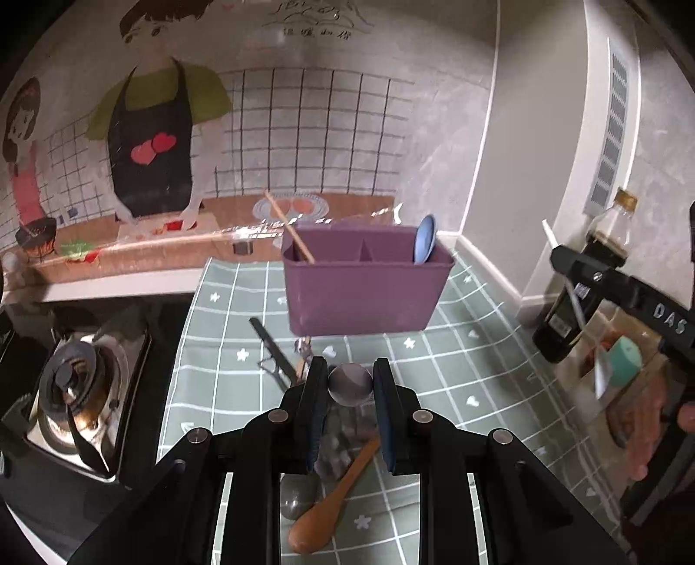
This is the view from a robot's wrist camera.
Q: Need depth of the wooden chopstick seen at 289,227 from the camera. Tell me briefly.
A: Maybe 0.294 meters.
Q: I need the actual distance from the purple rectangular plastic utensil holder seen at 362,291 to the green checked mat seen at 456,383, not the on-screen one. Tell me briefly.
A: That's roughly 0.151 meters.
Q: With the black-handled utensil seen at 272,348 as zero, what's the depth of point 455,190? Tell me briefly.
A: Point 455,190 is 0.127 meters farther back.
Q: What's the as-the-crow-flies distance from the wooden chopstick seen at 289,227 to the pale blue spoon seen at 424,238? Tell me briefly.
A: Estimated: 0.164 meters.
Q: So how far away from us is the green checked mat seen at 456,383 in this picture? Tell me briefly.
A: I'd say 0.276 meters.
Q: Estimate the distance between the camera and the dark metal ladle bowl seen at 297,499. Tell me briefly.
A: Somewhere near 0.167 meters.
